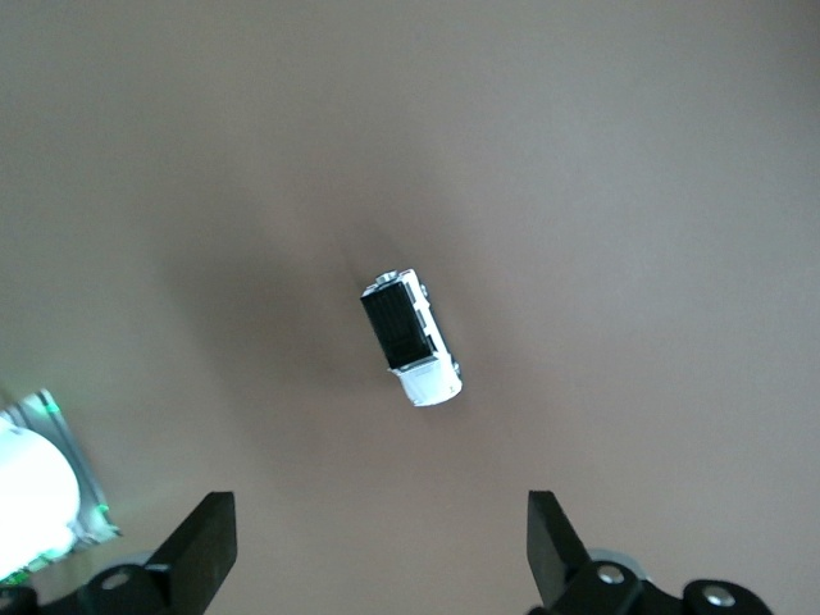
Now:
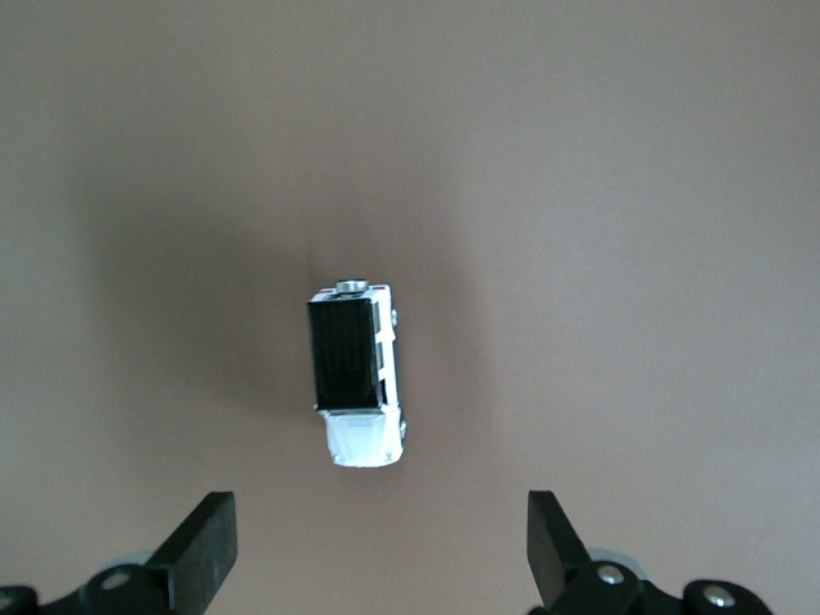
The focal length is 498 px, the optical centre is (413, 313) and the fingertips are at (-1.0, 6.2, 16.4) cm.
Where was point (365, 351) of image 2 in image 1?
[410, 319]
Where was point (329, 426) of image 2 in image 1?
[403, 380]
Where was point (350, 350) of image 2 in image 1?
[399, 321]
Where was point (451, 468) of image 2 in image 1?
[502, 386]
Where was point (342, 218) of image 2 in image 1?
[365, 232]
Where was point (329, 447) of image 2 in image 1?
[408, 396]
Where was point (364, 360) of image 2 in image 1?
[411, 325]
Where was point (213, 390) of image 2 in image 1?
[310, 383]
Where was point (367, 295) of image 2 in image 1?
[398, 279]
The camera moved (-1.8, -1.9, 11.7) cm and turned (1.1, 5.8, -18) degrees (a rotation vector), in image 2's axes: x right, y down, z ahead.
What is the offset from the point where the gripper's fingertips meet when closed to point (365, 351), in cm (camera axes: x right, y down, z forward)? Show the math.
In image 1: (410, 319)
Lens distortion: small
Without the rotation = (410, 319) rotated by (-1.1, -5.8, 18) degrees = (357, 319)
Parallax in y = 319 - 351 = -32 px
Pixels from centre = 319 - 313 = 6 px
Depth = (focal length * move down - pixels from centre * move ahead) / parallax = (498 * (-1.9) - 6 * 11.7) / (-32) = (-946.2 - 70.2) / (-32) = -1016.4 / (-32) = 31.8 cm
Right of the camera = (x - centre x) * depth / focal length = (365 - 413) * 31.8 / 498 = -3.1 cm
Down from the camera = (y - centre y) * depth / focal length = (351 - 313) * 31.8 / 498 = 2.4 cm
Offset = (right, down, depth) - fingertips = (-3.1, 2.4, 31.8) - (-1.0, 6.2, 16.4) = (-2.1, -3.8, 15.4) cm
Between the fingers? no
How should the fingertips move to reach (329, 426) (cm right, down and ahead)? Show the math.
In image 1: (403, 380)
Lens distortion: small
Without the rotation = (403, 380) rotated by (-1.1, -5.8, 18) degrees = (331, 376)
Parallax in y = 376 - 426 = -50 px
Pixels from centre = 376 - 313 = 63 px
Depth = (focal length * move down - pixels from centre * move ahead) / parallax = (498 * (-1.9) - 63 * 11.7) / (-50) = (-946.2 - 737.1) / (-50) = -1683.3 / (-50) = 33.7 cm
Right of the camera = (x - centre x) * depth / focal length = (329 - 413) * 33.7 / 498 = -5.7 cm
Down from the camera = (y - centre y) * depth / focal length = (426 - 313) * 33.7 / 498 = 7.6 cm
Offset = (right, down, depth) - fingertips = (-5.7, 7.6, 33.7) - (-1.0, 6.2, 16.4) = (-4.7, 1.4, 17.3) cm
Between the fingers? no
